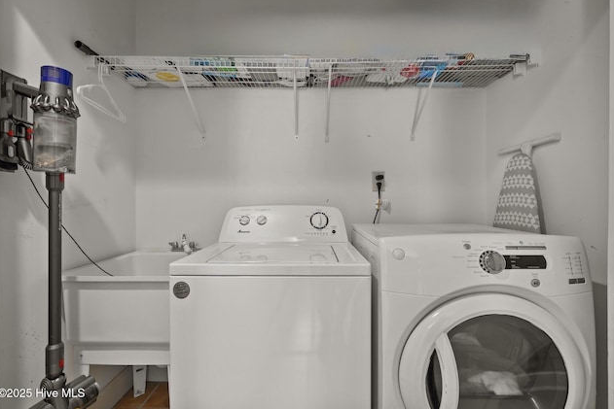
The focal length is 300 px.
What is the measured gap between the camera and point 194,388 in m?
1.02

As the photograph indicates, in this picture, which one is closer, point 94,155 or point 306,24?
point 94,155

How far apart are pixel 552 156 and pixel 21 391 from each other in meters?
2.30

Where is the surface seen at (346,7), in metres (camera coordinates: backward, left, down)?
(-1.81, -0.24, -1.20)

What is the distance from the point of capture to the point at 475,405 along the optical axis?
100 cm

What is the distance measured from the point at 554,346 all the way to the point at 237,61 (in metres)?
1.68

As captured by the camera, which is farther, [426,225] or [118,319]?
[426,225]

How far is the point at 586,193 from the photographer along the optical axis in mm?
1193

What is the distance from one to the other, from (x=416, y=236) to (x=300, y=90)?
3.99 ft

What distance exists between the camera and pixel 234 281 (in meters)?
1.01

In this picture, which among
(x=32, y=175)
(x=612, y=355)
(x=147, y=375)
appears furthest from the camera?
(x=147, y=375)

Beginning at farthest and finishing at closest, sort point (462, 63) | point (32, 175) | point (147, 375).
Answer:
point (147, 375) > point (462, 63) > point (32, 175)

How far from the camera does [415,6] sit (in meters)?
1.81

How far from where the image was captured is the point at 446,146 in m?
1.86

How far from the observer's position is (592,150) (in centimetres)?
116

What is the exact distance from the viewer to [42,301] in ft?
3.67

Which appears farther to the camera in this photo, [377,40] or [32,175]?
[377,40]

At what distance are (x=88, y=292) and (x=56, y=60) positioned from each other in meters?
0.95

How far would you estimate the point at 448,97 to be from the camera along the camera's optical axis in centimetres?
185

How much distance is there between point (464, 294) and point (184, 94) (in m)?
1.81

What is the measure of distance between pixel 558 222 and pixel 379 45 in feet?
4.38

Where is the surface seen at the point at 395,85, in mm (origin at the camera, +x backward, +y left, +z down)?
(-1814, -537, -720)

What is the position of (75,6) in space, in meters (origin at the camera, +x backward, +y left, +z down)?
(-1.32, 1.02, -0.88)
